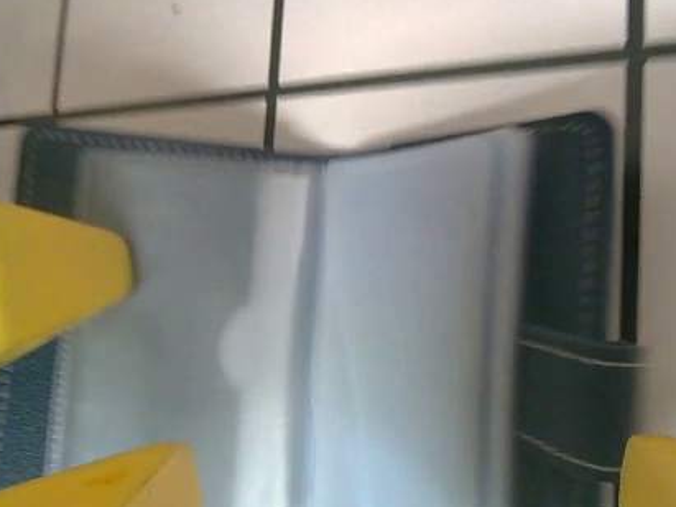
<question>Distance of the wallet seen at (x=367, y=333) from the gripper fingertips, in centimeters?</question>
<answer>Approximately 7.1 centimeters.</answer>
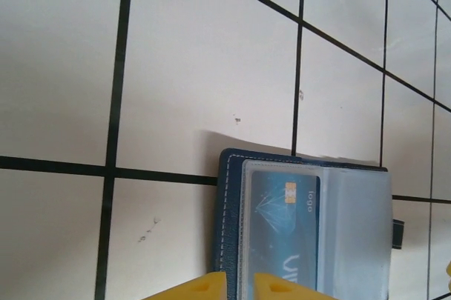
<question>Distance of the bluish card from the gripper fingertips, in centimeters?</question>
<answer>Approximately 6.6 centimeters.</answer>
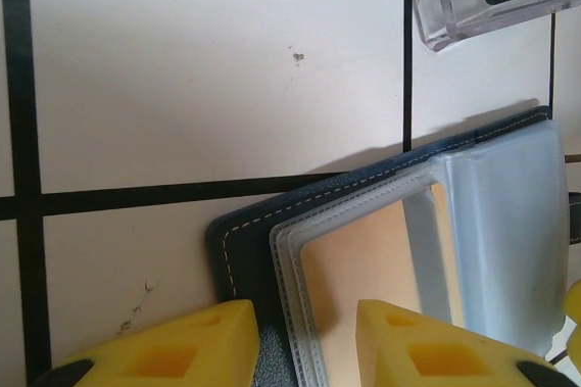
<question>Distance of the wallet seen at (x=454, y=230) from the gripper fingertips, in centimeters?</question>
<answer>Approximately 6.2 centimeters.</answer>
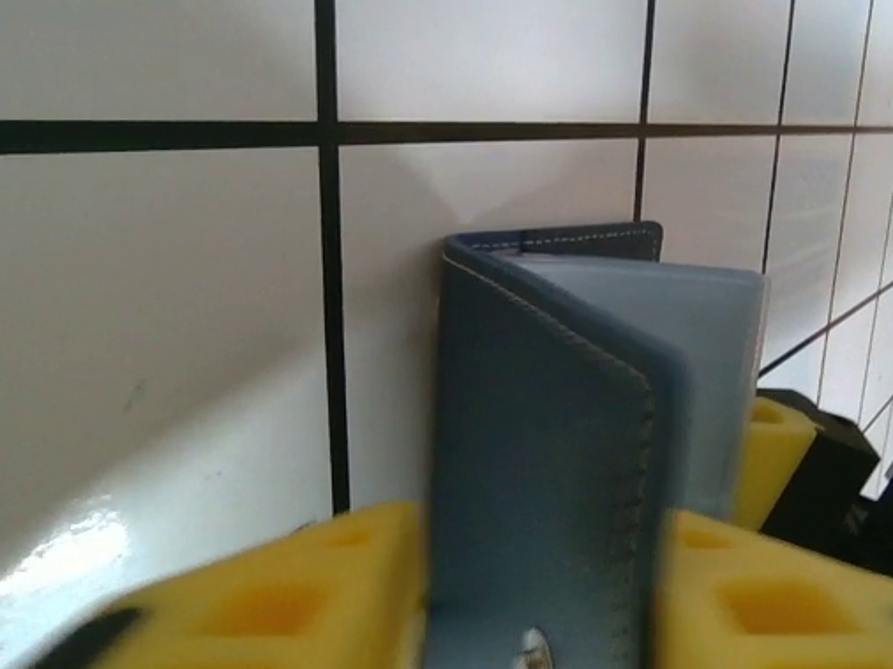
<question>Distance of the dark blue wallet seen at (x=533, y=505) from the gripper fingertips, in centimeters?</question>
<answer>Approximately 0.6 centimeters.</answer>
